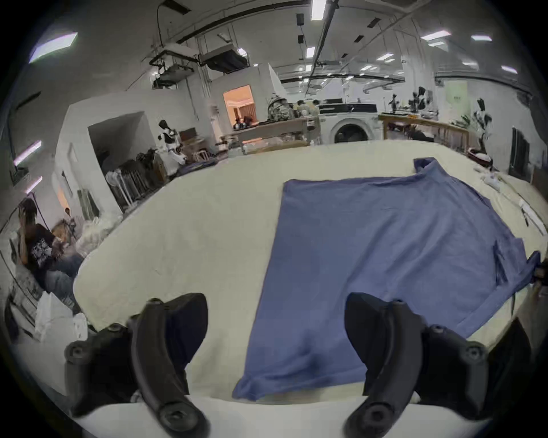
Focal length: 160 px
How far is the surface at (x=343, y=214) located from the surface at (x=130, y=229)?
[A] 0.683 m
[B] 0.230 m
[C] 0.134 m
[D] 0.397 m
[A] 0.683 m
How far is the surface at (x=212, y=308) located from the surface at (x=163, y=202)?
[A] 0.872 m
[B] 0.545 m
[B] 0.545 m
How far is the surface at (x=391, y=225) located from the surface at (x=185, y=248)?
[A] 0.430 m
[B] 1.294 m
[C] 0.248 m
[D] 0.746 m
[A] 0.430 m
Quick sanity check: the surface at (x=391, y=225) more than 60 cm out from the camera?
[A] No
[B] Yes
[A] No
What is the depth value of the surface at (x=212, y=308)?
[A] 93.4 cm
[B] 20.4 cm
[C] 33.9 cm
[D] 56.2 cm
[B] 20.4 cm
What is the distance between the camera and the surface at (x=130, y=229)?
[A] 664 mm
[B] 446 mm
[B] 446 mm
